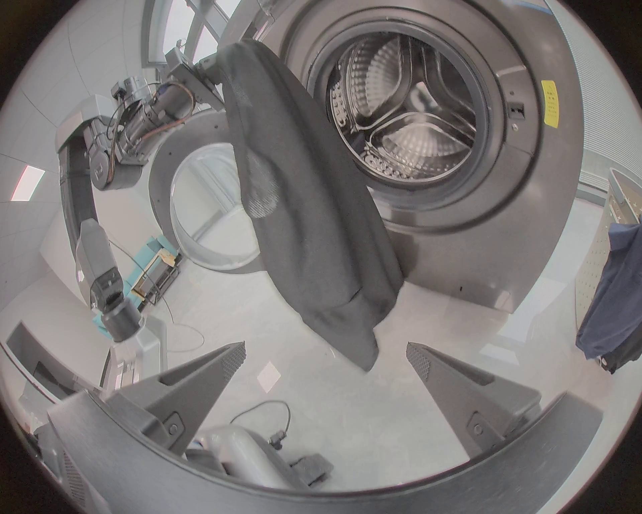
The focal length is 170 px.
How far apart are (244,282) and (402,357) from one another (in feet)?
3.071

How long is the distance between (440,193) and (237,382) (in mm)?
861

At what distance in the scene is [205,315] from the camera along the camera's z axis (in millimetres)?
997

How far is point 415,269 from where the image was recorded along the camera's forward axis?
443mm

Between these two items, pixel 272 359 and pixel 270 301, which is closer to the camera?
pixel 272 359

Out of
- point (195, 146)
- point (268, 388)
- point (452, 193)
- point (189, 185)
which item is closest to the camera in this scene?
point (452, 193)

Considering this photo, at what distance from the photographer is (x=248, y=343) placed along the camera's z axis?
66.7cm

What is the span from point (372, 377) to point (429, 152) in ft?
2.228

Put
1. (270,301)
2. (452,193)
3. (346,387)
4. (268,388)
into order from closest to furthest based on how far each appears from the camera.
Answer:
(452,193) → (346,387) → (268,388) → (270,301)

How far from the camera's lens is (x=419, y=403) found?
0.966ft

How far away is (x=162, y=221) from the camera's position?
355 millimetres

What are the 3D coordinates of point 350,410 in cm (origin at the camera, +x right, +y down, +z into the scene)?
(7.4, 39.8, 35.3)

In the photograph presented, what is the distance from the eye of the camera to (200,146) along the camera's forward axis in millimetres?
287

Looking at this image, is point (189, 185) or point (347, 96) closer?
point (189, 185)

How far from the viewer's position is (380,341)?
451 millimetres

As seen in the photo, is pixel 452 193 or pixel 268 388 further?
pixel 268 388

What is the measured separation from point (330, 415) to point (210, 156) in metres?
0.694

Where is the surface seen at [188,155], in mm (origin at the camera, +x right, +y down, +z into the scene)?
(-294, -223, 291)

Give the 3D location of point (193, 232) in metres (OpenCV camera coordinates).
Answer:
(-0.344, -0.064, 0.401)

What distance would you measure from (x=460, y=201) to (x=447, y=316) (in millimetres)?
327

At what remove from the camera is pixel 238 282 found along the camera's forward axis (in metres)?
1.054

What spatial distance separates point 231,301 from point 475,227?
3.680 feet

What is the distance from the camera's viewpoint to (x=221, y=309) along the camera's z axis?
94.5cm
